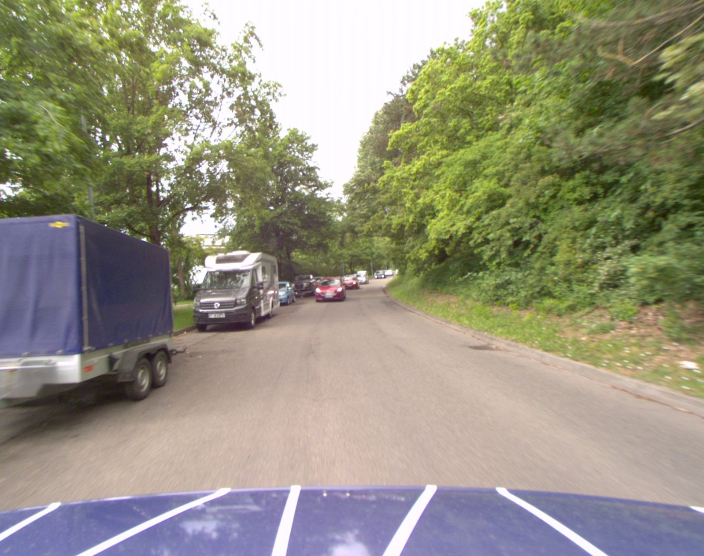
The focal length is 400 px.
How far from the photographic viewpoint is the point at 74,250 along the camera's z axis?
13.3ft

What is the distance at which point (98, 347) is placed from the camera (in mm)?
4461

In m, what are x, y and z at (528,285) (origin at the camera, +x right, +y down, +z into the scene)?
(4.23, 0.20, 10.66)

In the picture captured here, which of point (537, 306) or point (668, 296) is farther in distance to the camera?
point (537, 306)

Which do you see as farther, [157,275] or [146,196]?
[146,196]

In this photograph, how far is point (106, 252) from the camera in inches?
189

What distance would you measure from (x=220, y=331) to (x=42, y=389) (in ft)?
33.9

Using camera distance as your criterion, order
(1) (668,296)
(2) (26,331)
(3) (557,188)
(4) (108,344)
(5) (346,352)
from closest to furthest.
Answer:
(2) (26,331), (4) (108,344), (1) (668,296), (5) (346,352), (3) (557,188)

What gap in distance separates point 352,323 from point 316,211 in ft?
58.3

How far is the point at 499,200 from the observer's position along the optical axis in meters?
13.5

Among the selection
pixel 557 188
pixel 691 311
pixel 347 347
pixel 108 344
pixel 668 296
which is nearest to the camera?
pixel 108 344

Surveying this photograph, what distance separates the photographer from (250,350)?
9.81 m

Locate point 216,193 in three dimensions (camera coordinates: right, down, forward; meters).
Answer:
(-6.39, -3.91, 17.87)

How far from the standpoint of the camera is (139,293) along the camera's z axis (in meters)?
5.77

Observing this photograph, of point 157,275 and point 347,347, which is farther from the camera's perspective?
point 347,347

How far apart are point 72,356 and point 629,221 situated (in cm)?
993

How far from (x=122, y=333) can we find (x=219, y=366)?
9.71 ft

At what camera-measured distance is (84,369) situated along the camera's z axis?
4.64 m

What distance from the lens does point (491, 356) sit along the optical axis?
8683 mm

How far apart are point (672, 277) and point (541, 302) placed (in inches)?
176

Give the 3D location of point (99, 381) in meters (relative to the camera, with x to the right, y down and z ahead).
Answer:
(-3.06, 1.25, 4.42)

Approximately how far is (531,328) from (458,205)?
6.52 meters

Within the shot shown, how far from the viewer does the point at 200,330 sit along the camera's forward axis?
13291 mm
